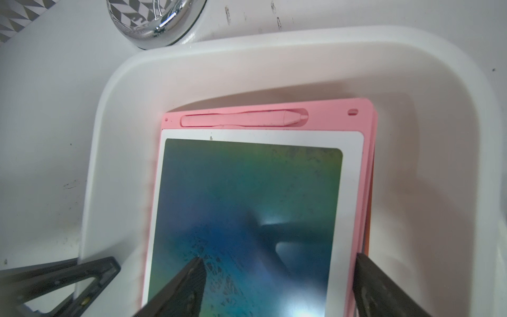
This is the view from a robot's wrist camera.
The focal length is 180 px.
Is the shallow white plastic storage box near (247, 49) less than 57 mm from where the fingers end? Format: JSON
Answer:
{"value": false}
